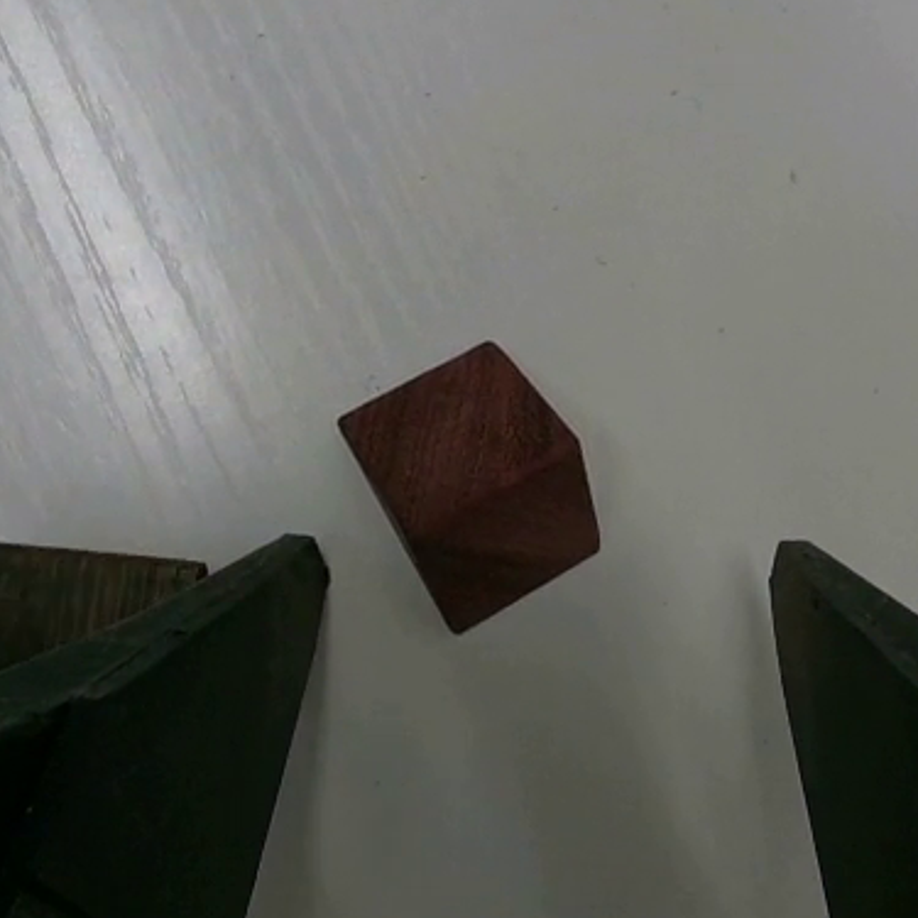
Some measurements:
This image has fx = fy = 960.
Which side of the reddish-brown cube located at (473,483), left or right, should a spoon go if it must sit between the reddish-brown cube located at (473,483) and the darker block located at (57,596) in the picture?
Options: right | left
left
If the arm must grab whichever item is horizontally nearer the left edge of the image, which does it take, the reddish-brown cube located at (473,483) or the darker block located at (57,596)?
Options: the darker block | the reddish-brown cube
the darker block
